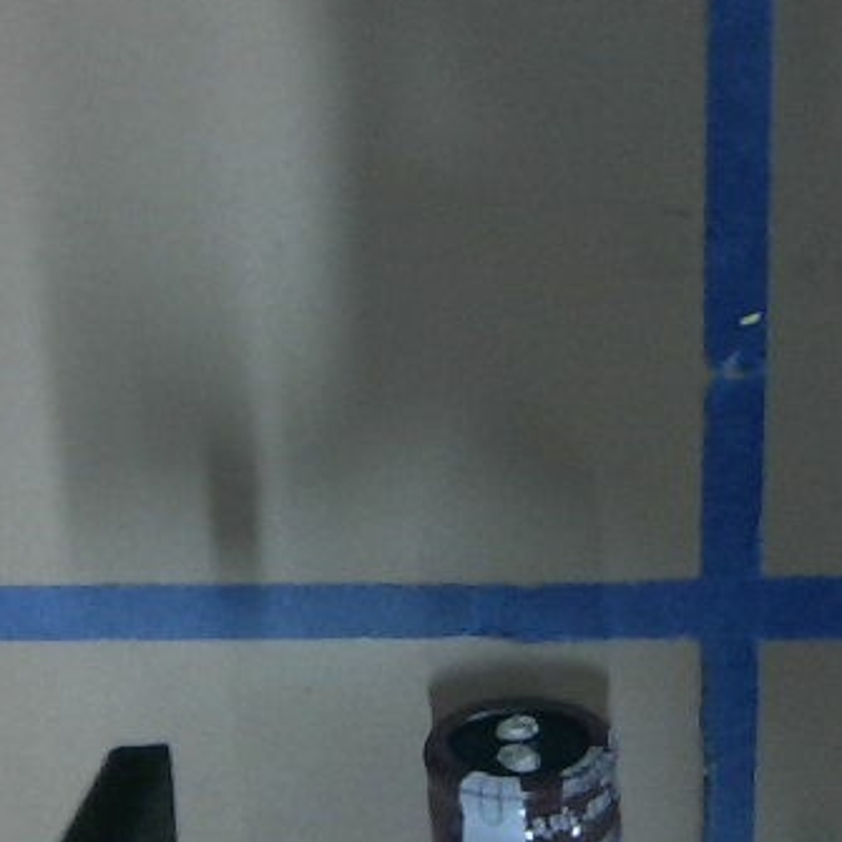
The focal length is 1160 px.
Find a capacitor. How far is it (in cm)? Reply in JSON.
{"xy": [519, 770], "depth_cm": 18.2}
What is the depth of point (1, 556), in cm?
20.1
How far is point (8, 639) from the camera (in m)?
0.204
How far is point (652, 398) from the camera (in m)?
0.190
